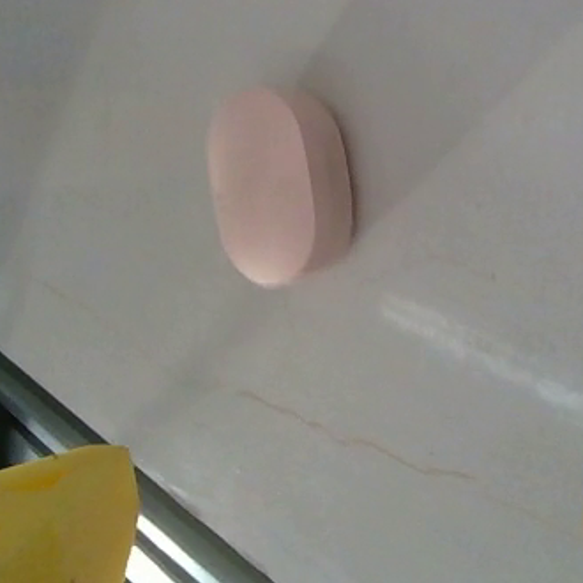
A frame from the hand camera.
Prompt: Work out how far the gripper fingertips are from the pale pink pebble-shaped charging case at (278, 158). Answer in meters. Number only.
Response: 0.128

